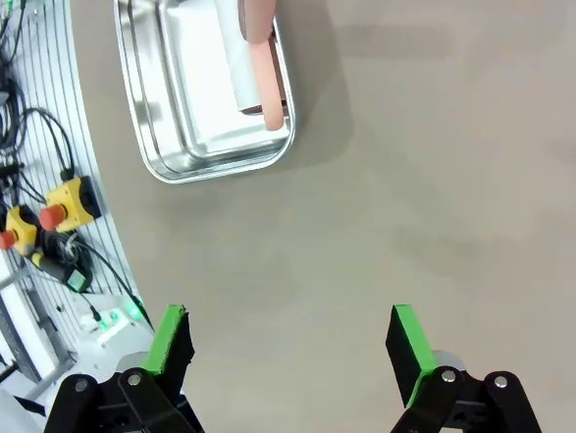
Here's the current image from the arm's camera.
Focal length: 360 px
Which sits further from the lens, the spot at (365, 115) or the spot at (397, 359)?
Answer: the spot at (365, 115)
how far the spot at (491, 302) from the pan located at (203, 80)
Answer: about 31.4cm
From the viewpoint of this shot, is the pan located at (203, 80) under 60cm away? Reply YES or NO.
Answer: YES
